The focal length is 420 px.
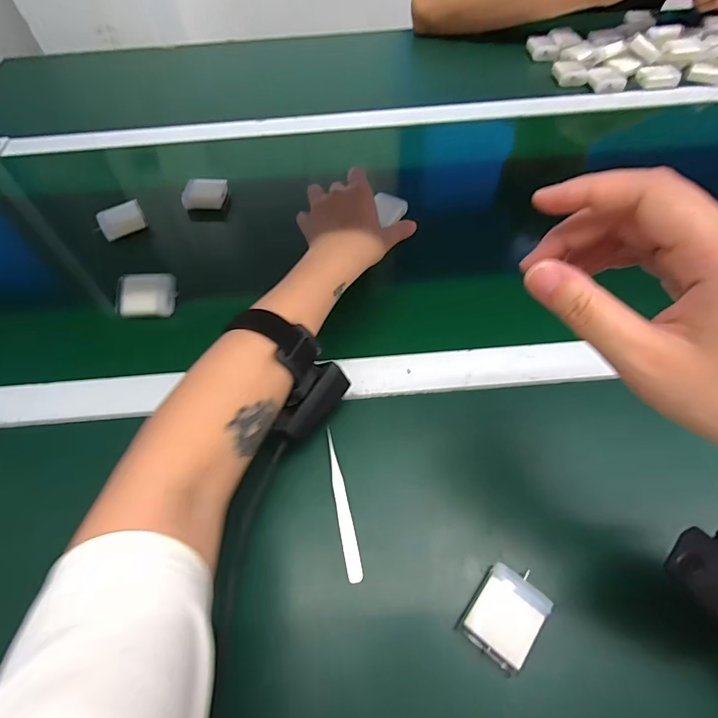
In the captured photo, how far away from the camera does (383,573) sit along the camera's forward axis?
0.31m

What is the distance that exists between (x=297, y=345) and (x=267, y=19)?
1.70 m

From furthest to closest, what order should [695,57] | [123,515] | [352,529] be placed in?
[695,57] > [352,529] > [123,515]

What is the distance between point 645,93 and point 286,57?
634mm

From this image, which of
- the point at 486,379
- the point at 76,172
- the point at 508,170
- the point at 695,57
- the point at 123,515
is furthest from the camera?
the point at 76,172

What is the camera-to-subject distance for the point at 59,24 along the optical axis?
1179 mm

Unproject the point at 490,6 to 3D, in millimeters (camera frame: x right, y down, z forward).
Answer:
(224, -601, 718)

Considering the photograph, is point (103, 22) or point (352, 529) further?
point (103, 22)

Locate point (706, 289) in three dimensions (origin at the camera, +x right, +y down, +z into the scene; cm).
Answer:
(12.7, -2.6, 15.4)

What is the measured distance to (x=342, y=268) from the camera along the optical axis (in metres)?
0.34

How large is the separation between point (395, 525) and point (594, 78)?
724mm

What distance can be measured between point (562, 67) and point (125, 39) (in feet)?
4.20

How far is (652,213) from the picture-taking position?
0.16m

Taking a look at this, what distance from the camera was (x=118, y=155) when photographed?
152.7 cm

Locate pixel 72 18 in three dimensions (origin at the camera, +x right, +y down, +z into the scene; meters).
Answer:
(-0.803, -0.956, 1.181)

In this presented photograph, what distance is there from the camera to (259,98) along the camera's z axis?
0.85m

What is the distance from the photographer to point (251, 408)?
0.26 metres

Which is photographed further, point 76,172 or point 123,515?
point 76,172

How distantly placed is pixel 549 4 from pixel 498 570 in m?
0.86

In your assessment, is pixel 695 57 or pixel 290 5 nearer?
pixel 695 57

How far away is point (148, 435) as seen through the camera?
0.789 ft

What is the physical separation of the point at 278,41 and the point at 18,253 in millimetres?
614

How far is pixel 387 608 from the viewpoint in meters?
0.30
